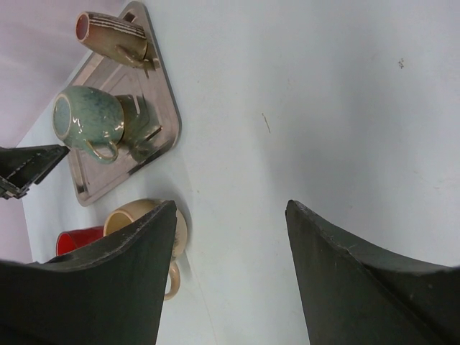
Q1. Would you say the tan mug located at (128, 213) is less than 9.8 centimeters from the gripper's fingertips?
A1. no

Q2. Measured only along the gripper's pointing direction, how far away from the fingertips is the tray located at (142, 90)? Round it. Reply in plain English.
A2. 31 centimeters along the approach axis.

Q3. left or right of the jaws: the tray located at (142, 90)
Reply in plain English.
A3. Left!

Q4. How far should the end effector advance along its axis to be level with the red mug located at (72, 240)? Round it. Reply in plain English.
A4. 13 centimeters along the approach axis.

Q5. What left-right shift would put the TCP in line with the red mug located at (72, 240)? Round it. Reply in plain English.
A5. Looks like 27 centimeters left.

